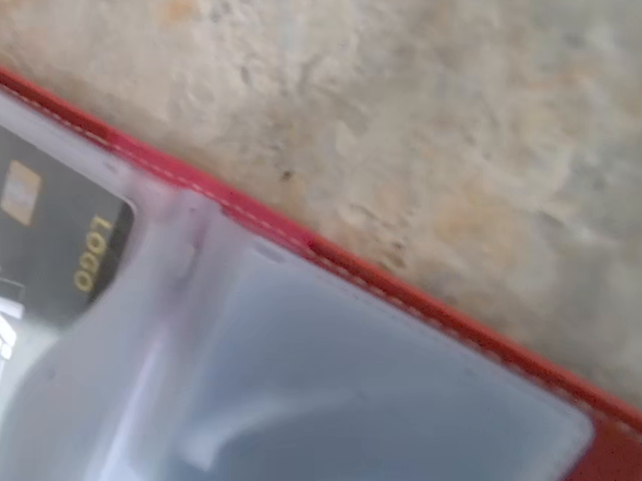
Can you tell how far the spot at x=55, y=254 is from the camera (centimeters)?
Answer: About 10.4 cm from the camera.
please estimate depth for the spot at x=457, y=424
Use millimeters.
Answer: Roughly 97 mm.
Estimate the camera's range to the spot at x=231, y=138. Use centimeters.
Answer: The camera is 9.6 cm from the spot at x=231, y=138.
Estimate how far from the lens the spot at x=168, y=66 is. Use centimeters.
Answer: It's about 9.6 cm away.
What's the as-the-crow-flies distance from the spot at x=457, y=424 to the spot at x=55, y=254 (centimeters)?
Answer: They're about 8.5 cm apart.
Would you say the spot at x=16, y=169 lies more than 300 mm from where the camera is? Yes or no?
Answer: No.
